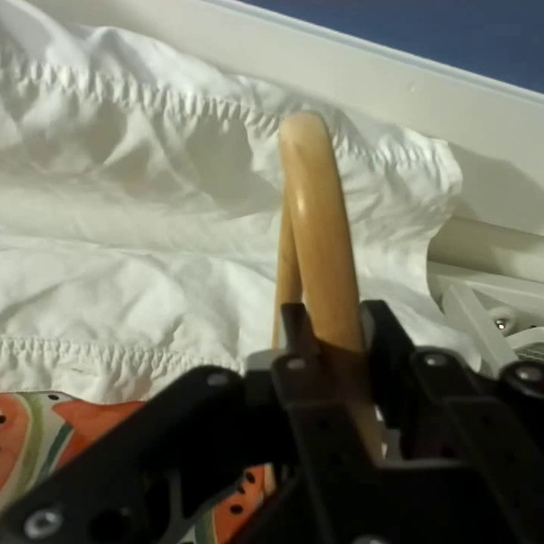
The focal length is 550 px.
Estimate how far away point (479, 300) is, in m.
0.38
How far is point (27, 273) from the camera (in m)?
0.27
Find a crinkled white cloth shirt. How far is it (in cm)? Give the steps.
Position in the image: (13, 174)
Endpoints: (112, 28), (112, 401)
Size in pixels = 401 - 28 = 373 px
True size ≈ 16.8 cm
Depth = focal length × true size / size in pixels = 550 × 16.8 / 373 = 24.8 cm
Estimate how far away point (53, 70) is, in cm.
22.7
